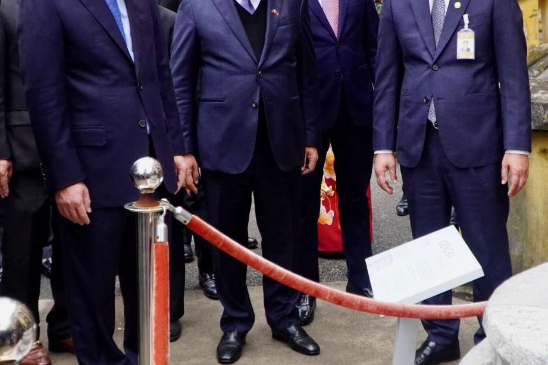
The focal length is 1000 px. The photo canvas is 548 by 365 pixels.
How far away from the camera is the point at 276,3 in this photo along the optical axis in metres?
4.65

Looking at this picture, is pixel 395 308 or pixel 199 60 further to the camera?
pixel 199 60

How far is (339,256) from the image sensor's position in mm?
6534

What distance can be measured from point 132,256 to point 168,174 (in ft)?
1.16

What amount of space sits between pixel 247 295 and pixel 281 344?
30cm

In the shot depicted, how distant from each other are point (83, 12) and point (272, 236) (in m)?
1.59

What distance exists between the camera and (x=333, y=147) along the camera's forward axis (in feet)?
18.0

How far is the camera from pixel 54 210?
3.94m

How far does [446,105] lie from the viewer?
13.6 feet

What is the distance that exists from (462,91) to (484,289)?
88cm

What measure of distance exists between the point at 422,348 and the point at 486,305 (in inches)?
83.5

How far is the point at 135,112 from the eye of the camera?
370cm

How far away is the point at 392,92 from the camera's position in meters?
4.42

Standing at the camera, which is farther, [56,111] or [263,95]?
[263,95]

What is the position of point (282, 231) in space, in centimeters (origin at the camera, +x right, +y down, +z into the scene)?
(4, 23, 473)

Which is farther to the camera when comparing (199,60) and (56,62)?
(199,60)

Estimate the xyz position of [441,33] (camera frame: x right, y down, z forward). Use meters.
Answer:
(0.71, -0.63, 4.21)

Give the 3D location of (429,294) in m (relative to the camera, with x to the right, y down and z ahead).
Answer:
(0.55, 0.40, 3.52)

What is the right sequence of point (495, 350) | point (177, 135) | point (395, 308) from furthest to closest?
point (177, 135) > point (395, 308) > point (495, 350)

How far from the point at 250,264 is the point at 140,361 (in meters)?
0.63

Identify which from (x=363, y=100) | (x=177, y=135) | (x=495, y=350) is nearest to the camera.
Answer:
(x=495, y=350)

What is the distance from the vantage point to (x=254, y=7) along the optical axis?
467 cm

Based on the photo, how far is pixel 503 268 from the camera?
167 inches
